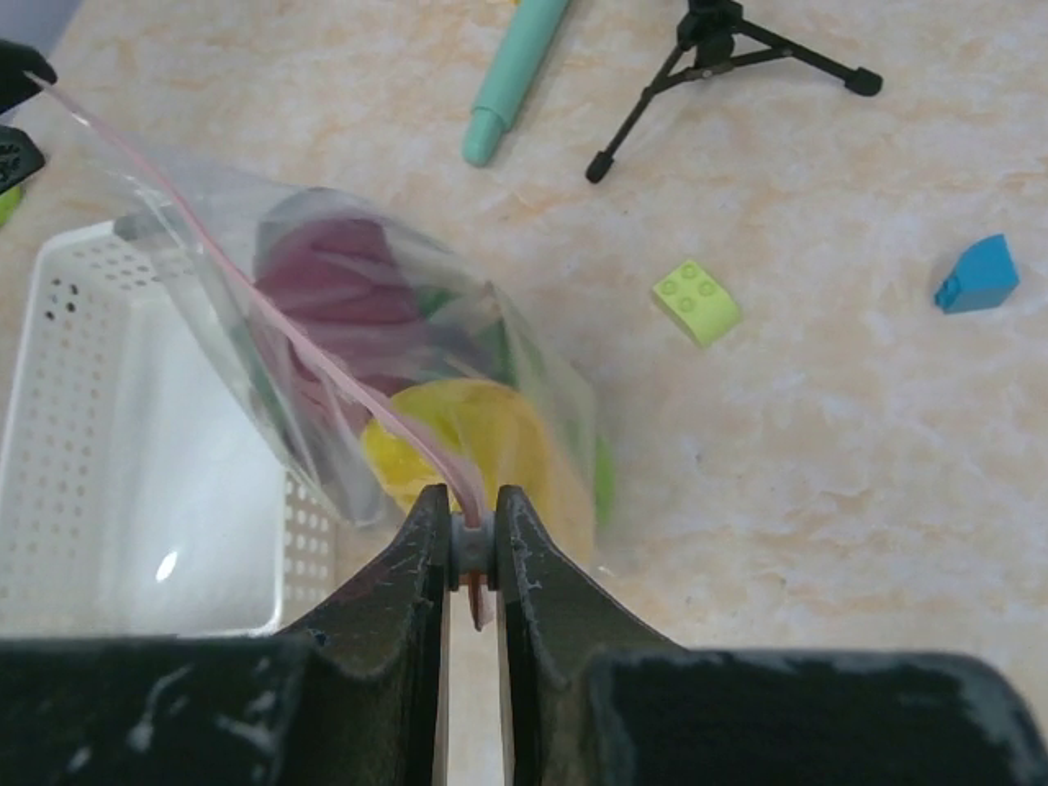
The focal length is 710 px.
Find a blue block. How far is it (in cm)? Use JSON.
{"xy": [981, 279], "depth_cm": 38.9}
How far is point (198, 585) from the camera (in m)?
0.48
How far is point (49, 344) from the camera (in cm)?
48.9
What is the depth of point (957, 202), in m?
0.44
